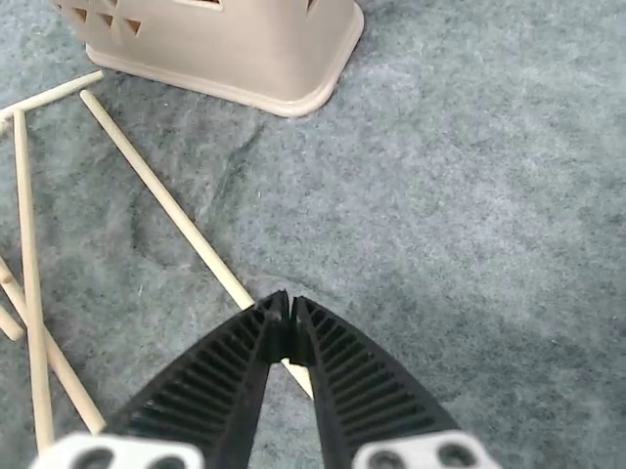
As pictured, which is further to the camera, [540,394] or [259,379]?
[540,394]

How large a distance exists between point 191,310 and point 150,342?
0.02 meters

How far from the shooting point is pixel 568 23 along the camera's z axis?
19.6 cm

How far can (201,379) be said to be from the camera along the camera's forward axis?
92mm

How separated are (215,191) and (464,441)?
0.489 feet

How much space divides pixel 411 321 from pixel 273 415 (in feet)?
0.20

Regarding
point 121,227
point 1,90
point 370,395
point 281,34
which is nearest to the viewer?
point 370,395

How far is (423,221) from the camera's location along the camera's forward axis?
17.5 cm

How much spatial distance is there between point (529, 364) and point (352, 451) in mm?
97

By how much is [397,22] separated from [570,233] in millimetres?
125

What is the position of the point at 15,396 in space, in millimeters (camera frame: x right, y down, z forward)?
(-122, 64, 175)

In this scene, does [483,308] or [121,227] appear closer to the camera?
[483,308]

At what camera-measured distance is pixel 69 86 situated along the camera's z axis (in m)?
0.23

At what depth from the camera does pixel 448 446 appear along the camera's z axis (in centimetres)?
7.5

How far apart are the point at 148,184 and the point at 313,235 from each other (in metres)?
0.08

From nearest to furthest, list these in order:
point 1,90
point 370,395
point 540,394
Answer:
1. point 370,395
2. point 540,394
3. point 1,90

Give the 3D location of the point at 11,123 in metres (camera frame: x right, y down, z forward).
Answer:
(-0.163, -0.058, 0.230)

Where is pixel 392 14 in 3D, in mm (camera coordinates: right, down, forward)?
(34, -107, 215)

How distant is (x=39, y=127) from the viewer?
226 mm

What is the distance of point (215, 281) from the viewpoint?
0.18 meters

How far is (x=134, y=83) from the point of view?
227 mm

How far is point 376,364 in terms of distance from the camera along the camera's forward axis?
98mm
